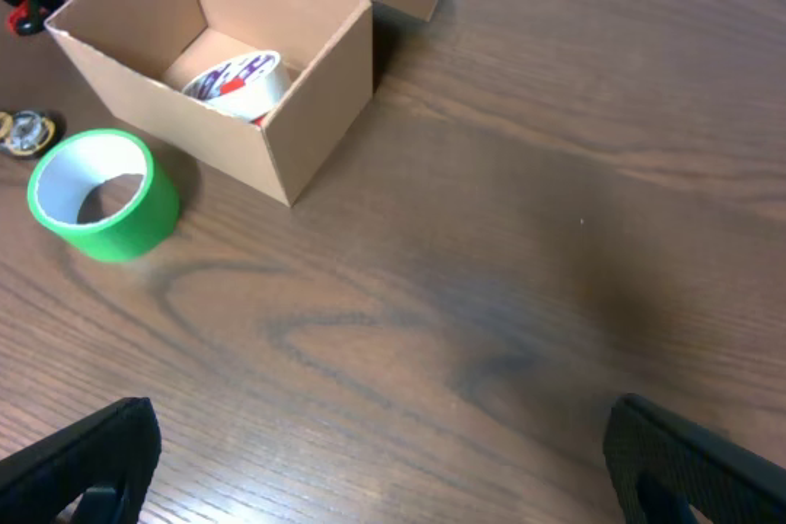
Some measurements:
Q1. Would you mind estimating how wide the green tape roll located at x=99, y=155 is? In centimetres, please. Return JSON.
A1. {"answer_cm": 8.0}

